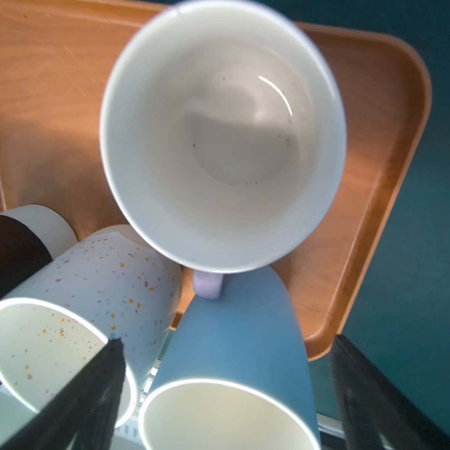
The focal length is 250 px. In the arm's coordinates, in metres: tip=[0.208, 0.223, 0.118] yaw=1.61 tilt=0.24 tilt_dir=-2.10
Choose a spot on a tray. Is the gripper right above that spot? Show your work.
Tray: at (33, 53)
Spot straight below the gripper: (246, 230)
Error right in the picture ~ -0.153 m
Error up in the picture ~ 0.114 m
Picture right, in the arm's axes = (cos(yaw), sin(yaw)) = (cos(1.61), sin(1.61)) = (-0.039, 0.999)
Picture up, in the arm's axes = (-sin(yaw), cos(yaw)) = (-0.999, -0.039)
Move = error right * picture right + error up * picture up = -0.153 * (-0.039, 0.999) + 0.114 * (-0.999, -0.039) = (-0.108, -0.157) m
Target = tip + move = (0.208, 0.223) + (-0.108, -0.157) = (0.100, 0.066) m
Length of the move = sqrt((-0.108)**2 + (-0.157)**2) = 0.191 m
Lined up (within 0.02 m)? 0.191 >= 0.02, so no
